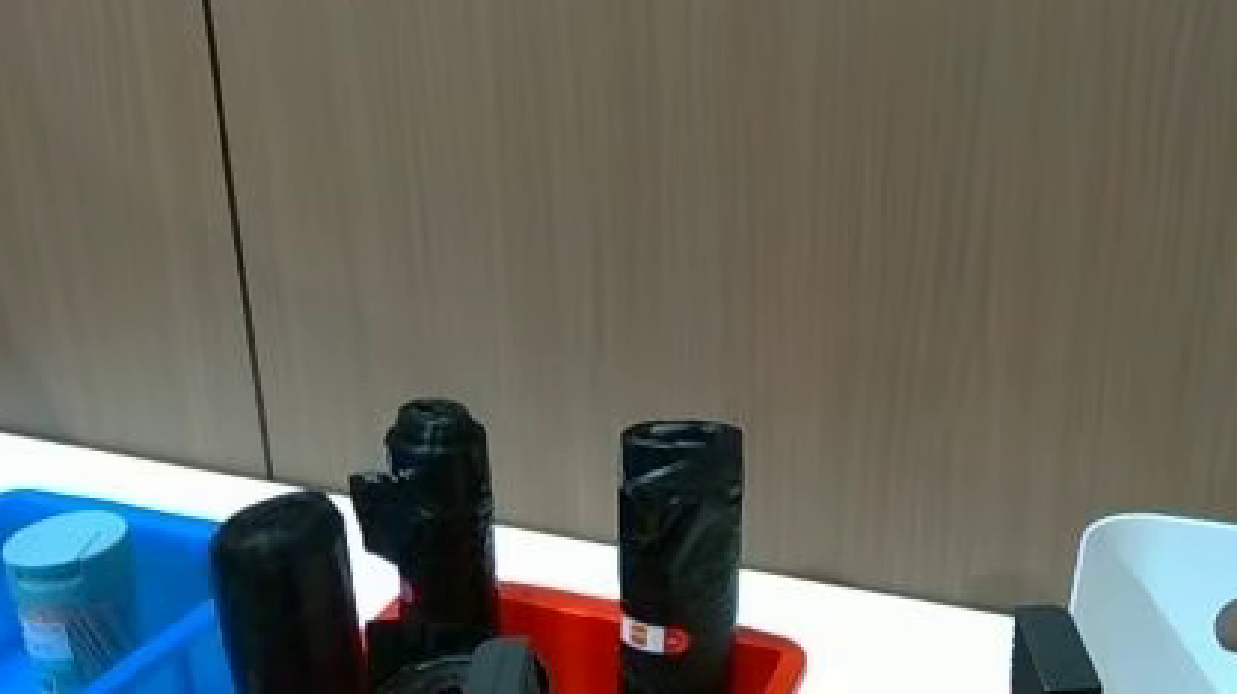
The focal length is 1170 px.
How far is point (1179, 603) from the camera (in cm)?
47.6
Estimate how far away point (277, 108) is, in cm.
66.2
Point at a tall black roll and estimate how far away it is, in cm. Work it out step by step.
Location: (677, 505)
Edge pixels: (621, 634), (731, 634)
Apparent size = 731 − 621 = 110 px
True size ≈ 4.1 cm
Distance from the camera = focal length × true size / apparent size = 1170 × 4.1 / 110 = 43.6 cm
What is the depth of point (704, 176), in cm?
59.4
